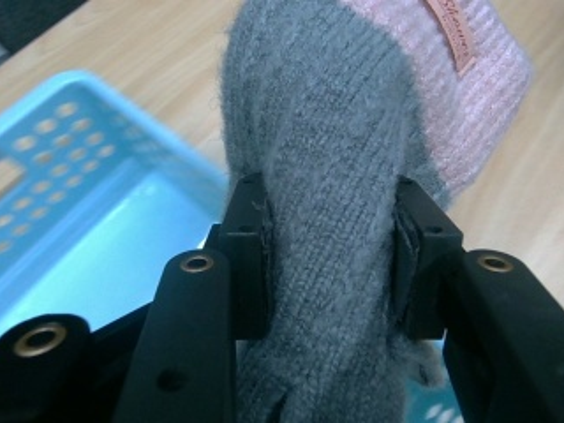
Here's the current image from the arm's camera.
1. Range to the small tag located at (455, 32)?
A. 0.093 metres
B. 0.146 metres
A
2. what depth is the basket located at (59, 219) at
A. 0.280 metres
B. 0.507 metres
A
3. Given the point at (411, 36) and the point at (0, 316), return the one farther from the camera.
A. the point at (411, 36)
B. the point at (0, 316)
B
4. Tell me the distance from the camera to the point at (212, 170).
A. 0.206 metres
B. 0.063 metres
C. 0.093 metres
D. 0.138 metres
A
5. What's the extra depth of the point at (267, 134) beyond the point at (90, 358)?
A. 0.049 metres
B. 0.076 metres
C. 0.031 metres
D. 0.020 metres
C
